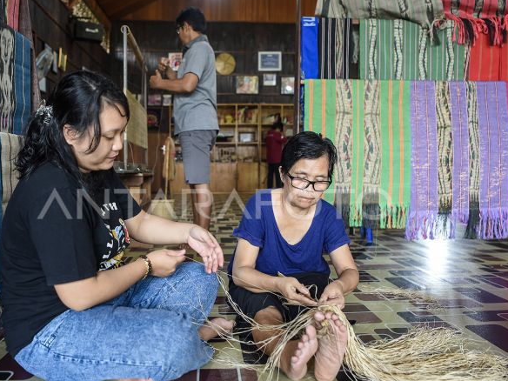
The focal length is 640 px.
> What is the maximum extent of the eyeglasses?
Maybe 0.15 m.
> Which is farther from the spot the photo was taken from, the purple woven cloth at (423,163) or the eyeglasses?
My answer is the purple woven cloth.
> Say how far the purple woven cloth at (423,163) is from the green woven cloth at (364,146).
About 0.32 m, straight-line.
